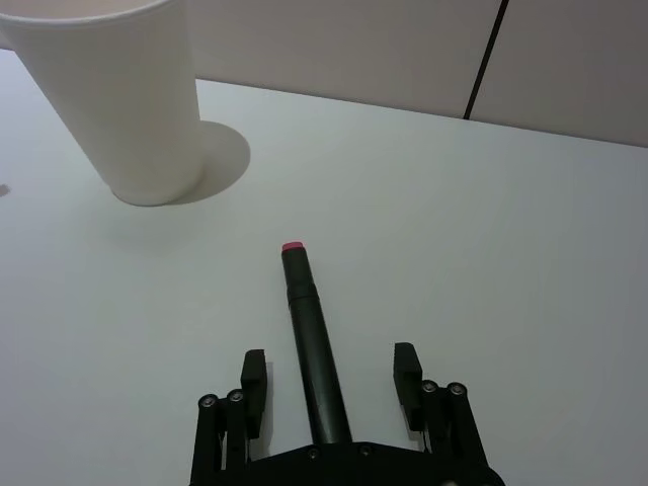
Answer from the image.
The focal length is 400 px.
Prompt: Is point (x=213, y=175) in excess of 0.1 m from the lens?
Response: yep

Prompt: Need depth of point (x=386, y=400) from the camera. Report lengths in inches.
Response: approx. 7.1 in

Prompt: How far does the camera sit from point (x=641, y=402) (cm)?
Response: approx. 17.6 cm

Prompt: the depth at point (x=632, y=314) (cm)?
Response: approx. 20.2 cm

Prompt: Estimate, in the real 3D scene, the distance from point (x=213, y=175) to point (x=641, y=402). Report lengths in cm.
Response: approx. 26.9 cm

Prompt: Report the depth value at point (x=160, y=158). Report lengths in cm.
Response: approx. 23.4 cm

